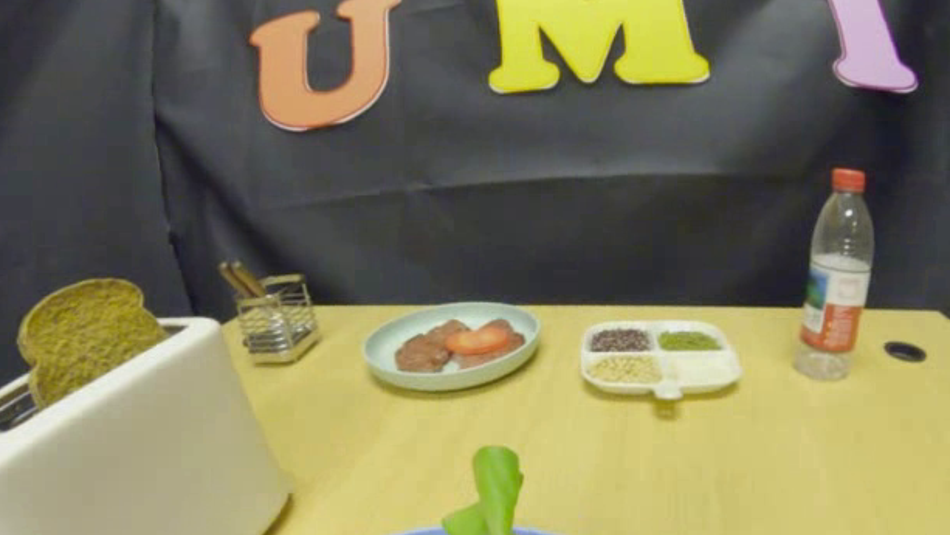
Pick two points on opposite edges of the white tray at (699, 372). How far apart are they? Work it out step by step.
Real span ≈ 17.1 cm
Edges: (580, 359), (738, 359)
Span in the image = 738 - 580 = 158 px
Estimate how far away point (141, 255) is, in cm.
78.9
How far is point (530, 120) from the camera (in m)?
0.738
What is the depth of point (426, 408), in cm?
48.4
